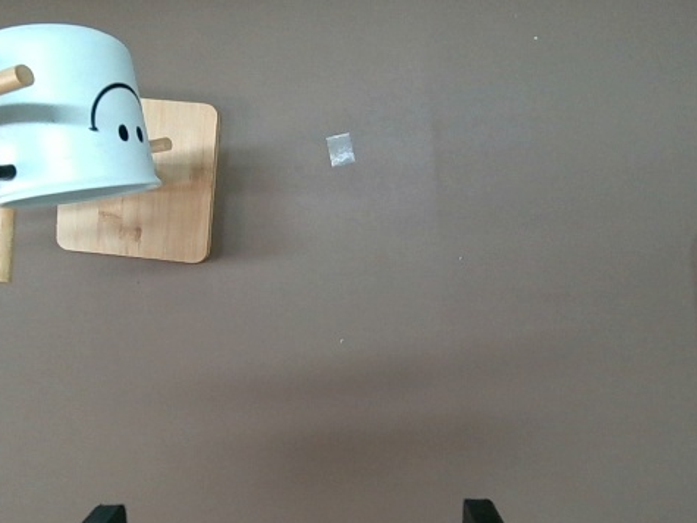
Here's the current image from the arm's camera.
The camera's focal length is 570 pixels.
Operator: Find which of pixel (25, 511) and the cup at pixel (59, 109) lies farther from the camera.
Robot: pixel (25, 511)
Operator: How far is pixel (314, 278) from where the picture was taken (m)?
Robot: approx. 0.584 metres
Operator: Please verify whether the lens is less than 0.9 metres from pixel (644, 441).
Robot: yep
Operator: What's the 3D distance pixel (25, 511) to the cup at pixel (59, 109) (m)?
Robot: approx. 0.518 metres
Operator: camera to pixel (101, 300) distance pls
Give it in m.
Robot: approx. 0.596 metres
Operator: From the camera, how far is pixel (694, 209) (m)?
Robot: approx. 0.565 metres
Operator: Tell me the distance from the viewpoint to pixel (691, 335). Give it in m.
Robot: approx. 0.568 metres
